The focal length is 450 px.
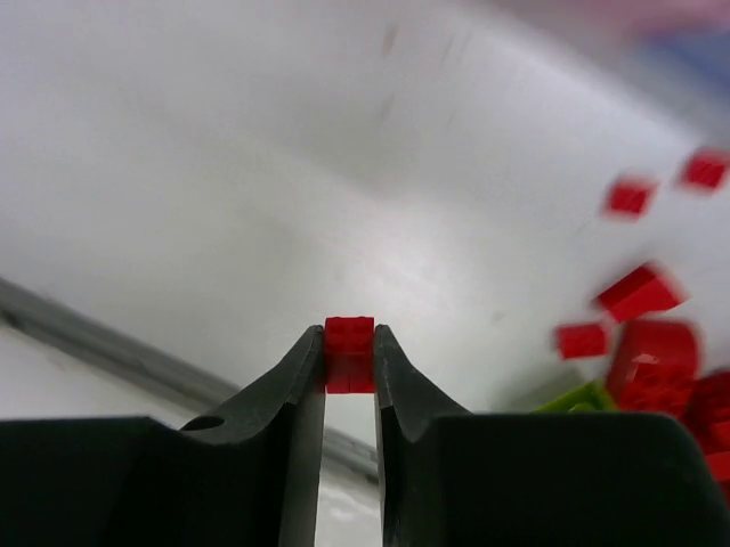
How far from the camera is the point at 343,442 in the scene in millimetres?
282

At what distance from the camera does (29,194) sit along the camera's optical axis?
230 millimetres

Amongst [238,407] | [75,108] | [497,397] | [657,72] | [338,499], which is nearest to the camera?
[238,407]

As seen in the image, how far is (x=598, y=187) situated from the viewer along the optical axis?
0.669ft

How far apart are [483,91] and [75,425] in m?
0.196

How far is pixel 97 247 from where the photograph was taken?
9.44 inches

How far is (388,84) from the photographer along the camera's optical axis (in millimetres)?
194

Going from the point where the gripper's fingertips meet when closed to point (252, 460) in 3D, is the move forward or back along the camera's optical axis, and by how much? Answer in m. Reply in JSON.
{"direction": "back", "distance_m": 0.100}

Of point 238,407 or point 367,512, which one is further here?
point 367,512

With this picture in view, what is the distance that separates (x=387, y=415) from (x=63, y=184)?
0.228 m

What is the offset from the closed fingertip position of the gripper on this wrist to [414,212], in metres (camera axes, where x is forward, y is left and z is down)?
(0.068, -0.028, -0.050)

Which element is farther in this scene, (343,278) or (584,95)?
(343,278)

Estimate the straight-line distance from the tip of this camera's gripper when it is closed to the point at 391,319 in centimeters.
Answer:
9.5

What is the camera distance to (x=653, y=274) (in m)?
0.210

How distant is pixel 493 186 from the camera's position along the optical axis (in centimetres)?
20.8

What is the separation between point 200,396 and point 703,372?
287mm

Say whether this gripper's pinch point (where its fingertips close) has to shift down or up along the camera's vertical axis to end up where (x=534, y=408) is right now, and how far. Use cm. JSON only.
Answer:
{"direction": "down", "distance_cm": 5.6}

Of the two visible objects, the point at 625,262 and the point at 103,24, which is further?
the point at 625,262

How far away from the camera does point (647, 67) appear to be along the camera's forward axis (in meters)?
0.183

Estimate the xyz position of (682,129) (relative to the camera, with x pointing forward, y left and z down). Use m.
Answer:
(0.191, -0.135, -0.063)

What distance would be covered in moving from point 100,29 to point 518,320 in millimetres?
239

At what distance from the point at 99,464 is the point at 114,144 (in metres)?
0.224

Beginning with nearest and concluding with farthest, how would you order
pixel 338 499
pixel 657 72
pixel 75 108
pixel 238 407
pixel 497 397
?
pixel 238 407
pixel 657 72
pixel 75 108
pixel 497 397
pixel 338 499

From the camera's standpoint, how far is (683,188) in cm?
20.1

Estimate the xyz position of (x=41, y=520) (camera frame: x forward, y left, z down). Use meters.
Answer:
(0.030, 0.022, 0.016)

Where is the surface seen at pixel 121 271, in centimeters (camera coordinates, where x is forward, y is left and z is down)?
(24.5, 13.4, -0.3)
